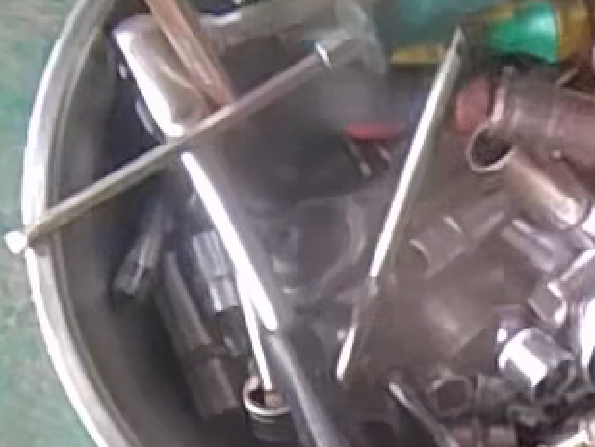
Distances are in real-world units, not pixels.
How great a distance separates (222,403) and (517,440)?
10.8 centimetres

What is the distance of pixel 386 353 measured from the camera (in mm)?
435

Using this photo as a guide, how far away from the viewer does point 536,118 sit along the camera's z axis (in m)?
0.38

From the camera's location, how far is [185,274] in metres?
0.42

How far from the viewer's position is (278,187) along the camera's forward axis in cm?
43.2

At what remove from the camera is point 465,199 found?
43.4cm

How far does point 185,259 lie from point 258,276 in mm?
41

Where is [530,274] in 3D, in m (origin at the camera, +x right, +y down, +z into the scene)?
(0.087, 0.019, 0.446)

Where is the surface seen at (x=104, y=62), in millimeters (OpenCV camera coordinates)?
(-65, -55, 410)

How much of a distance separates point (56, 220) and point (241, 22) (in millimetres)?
90

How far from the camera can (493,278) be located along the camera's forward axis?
451 mm

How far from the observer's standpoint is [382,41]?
1.291 ft

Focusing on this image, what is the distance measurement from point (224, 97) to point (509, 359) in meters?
0.14

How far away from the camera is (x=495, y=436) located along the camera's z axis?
0.43m

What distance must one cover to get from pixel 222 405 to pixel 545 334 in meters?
0.12

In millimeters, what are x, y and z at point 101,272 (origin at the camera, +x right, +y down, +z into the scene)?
(-67, 17, 409)

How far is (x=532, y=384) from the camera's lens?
16.53 inches
